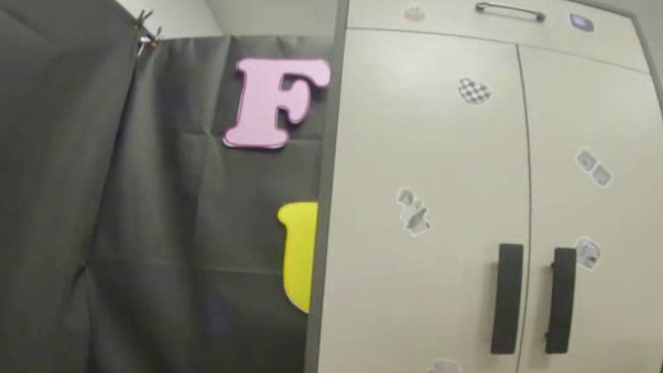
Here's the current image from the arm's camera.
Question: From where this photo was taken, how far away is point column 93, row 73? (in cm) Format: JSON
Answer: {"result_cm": 101.7}

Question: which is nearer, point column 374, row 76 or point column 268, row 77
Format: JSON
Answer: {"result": "point column 374, row 76"}

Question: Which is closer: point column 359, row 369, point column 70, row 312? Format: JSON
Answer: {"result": "point column 359, row 369"}

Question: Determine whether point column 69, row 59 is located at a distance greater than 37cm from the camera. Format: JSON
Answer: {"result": true}

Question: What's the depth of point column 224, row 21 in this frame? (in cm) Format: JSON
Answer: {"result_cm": 293.9}

